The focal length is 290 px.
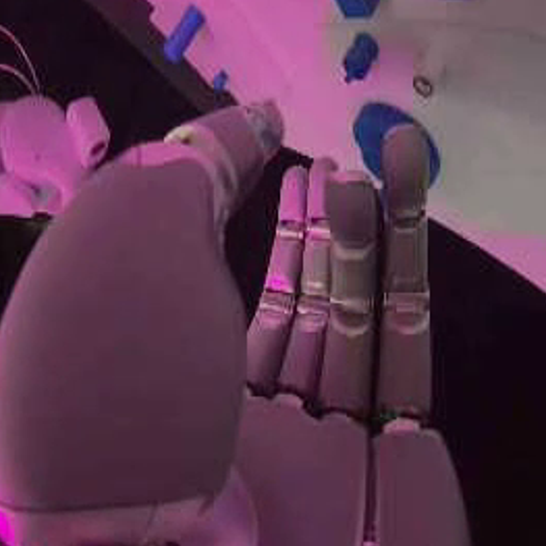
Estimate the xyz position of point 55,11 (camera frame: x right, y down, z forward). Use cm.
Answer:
(-44.4, -44.1, 34.9)

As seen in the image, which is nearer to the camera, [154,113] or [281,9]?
[281,9]

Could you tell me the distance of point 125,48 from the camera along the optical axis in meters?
0.49

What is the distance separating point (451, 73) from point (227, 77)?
242 millimetres

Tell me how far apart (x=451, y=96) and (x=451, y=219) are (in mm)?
126

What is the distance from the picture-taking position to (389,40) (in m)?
0.11

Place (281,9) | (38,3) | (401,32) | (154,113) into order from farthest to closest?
(154,113) → (38,3) → (281,9) → (401,32)

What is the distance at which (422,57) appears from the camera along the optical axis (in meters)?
0.10

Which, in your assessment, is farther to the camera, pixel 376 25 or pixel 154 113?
pixel 154 113

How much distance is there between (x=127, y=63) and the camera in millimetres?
509

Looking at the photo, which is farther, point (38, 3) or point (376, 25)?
point (38, 3)

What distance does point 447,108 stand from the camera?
4.65 inches

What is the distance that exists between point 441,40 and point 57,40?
685 mm

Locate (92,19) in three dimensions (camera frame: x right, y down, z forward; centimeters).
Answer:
(-38.0, -44.4, 40.9)

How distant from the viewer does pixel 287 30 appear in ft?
0.49

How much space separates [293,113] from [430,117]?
0.16 m

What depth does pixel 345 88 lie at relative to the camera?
0.552ft

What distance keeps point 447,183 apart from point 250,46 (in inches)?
6.79

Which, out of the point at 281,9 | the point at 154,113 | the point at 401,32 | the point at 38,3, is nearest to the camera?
the point at 401,32

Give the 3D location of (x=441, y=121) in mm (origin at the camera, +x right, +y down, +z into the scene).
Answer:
(94, -61, 129)

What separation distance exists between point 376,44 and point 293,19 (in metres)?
0.05

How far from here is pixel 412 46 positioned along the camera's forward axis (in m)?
0.10

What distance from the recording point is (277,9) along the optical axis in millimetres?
136
